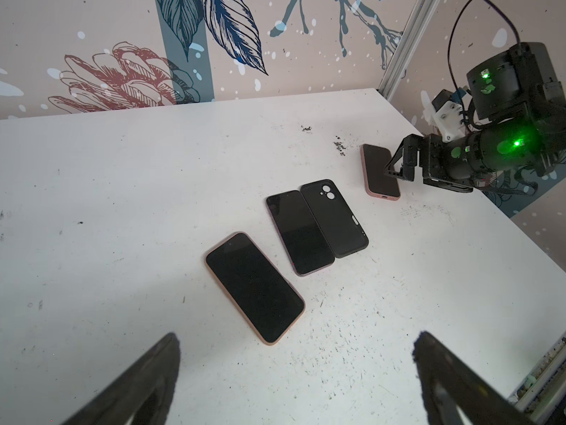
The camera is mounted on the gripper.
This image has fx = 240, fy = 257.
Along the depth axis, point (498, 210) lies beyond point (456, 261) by 9.8 centimeters.
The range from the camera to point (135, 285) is 32.8 centimeters.
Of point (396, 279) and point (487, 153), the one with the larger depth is point (396, 279).
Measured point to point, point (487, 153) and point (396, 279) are 21.3 centimeters apart.
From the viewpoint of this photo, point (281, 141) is 54.1 centimeters away.
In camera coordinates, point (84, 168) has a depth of 42.0 centimeters.
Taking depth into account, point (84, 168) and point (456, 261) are 67.3 centimeters apart.
